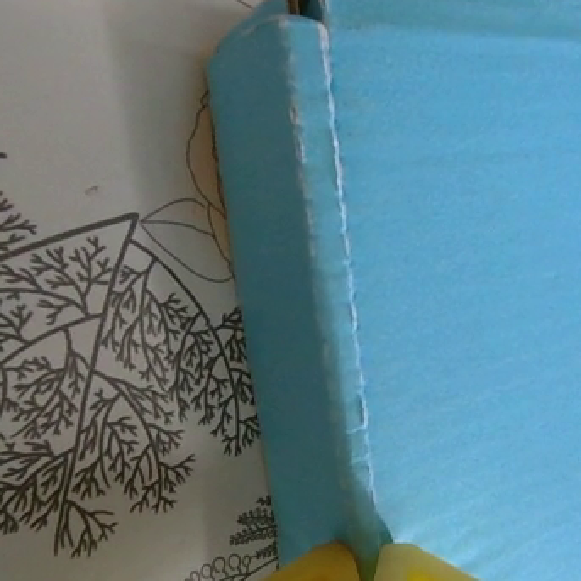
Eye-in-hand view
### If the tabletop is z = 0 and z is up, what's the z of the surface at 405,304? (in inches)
1 inch.

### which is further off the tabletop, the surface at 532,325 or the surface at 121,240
The surface at 532,325.

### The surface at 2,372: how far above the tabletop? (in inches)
0 inches.

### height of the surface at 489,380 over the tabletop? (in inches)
1 inch.

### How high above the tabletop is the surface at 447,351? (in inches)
1 inch.

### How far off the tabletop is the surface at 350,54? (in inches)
1 inch.

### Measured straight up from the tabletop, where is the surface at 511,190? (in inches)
1 inch.

